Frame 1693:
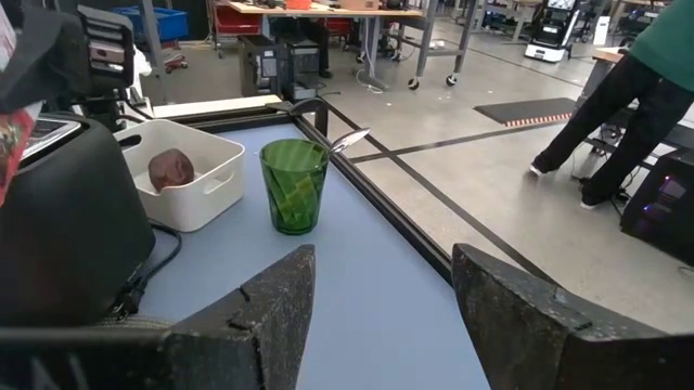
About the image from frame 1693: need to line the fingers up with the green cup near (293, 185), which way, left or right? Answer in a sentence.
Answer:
To bring the tool in line with the green cup near (293, 185), nudge it left.
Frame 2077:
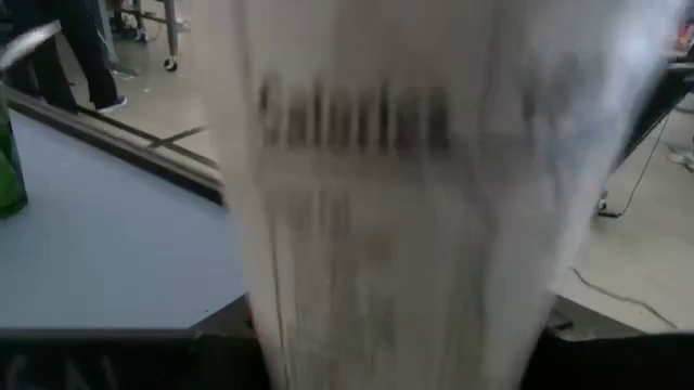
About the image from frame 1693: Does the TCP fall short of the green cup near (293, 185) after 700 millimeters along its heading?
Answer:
Nope.
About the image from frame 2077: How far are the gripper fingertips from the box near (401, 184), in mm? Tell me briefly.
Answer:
Distance from the fingertips to the box near (401, 184): 72 millimeters.
